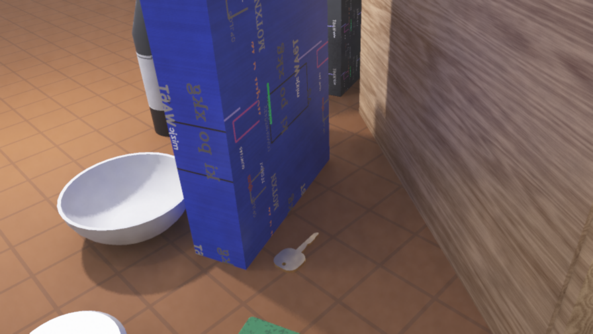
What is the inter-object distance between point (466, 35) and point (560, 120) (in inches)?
4.58

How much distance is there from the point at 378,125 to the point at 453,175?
210 mm

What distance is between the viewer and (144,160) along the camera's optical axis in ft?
1.778

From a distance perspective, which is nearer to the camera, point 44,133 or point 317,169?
point 317,169

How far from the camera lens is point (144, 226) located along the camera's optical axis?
0.441 metres

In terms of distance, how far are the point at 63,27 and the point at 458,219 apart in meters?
1.052

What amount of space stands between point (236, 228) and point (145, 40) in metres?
0.299

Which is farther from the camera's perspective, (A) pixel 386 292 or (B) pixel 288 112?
(B) pixel 288 112

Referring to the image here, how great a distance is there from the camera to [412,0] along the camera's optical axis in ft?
1.466

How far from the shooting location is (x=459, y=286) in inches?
16.41

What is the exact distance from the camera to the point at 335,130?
2.148 feet

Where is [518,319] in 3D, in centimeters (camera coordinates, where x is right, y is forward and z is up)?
(15.3, 33.4, -10.5)

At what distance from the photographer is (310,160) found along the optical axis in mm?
536

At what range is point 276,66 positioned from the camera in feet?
1.373

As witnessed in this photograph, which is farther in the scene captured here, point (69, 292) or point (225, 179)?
point (69, 292)

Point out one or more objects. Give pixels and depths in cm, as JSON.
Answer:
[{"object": "bowl", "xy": [124, 199], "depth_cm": 53.5}, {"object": "key", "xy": [293, 256], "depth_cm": 45.3}]

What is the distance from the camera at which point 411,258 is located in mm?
447

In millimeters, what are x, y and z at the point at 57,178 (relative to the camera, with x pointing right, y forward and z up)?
(-291, 590, -14)
